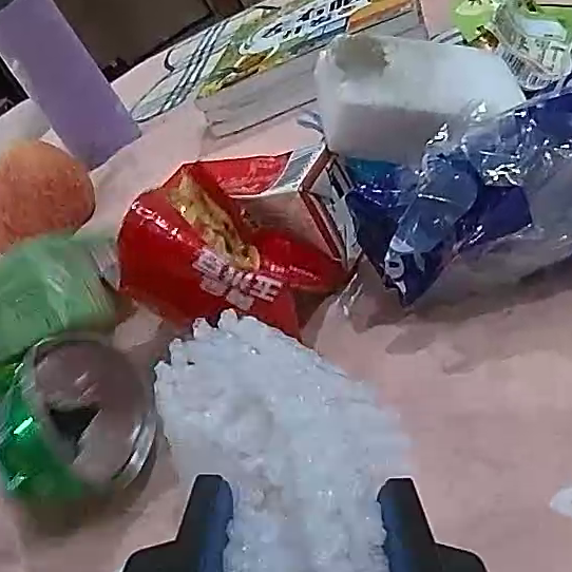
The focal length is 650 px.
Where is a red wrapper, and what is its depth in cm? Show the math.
Position in the image: (192, 258)
Opposite edges: (132, 206), (300, 328)
Size in pixels = sqrt((300 - 132)^2 + (328 - 206)^2) = 208 px
Physical size ≈ 6.8 cm
Distance = focal length * physical size / size in pixels = 650 * 6.8 / 208 = 21.2 cm
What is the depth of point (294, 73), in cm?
39.4
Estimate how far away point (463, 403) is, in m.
0.18
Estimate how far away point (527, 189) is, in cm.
17.4
